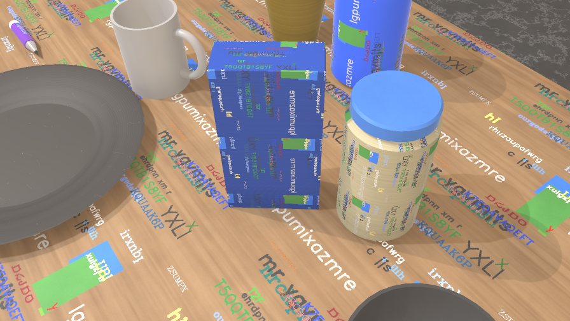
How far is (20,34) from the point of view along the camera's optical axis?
685mm

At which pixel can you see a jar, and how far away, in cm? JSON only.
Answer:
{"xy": [387, 153], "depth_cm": 37.8}

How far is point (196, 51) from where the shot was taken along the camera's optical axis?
22.30 inches

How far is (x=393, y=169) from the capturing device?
39.0 cm

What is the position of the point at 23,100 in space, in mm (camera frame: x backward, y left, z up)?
(-604, 313, 72)

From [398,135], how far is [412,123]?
0.53 inches

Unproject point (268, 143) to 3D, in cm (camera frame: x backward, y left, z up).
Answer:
(-43.0, 1.4, 1.4)

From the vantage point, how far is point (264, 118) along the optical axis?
40.9 cm

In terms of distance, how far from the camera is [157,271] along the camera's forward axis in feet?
1.49

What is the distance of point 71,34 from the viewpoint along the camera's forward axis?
708mm

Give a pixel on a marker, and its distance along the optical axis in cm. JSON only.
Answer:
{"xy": [23, 35], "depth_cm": 68.1}

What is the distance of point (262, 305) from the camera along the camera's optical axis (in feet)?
1.41

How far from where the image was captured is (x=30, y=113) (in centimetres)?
59.2

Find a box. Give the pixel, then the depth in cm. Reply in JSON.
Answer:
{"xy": [269, 120], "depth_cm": 41.0}

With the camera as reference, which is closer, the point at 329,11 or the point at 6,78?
the point at 6,78

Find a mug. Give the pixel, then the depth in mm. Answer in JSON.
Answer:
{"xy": [155, 47], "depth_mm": 560}

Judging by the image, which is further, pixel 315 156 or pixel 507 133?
pixel 507 133

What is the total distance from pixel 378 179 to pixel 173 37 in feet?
0.99

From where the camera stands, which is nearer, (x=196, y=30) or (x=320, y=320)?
(x=320, y=320)

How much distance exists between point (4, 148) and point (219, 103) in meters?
0.30

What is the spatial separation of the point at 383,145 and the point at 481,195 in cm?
18.3
